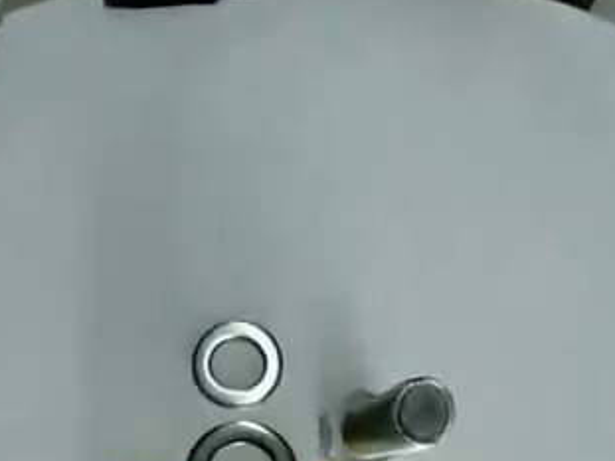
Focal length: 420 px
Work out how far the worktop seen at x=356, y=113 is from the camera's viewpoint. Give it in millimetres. 249mm
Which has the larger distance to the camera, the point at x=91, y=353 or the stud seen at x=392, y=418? The point at x=91, y=353
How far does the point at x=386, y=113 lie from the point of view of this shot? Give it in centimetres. 25.3cm
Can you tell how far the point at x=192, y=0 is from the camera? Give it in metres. 0.305m
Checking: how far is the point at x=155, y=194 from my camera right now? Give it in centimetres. 20.1cm
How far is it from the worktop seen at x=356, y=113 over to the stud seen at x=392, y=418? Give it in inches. 7.6in
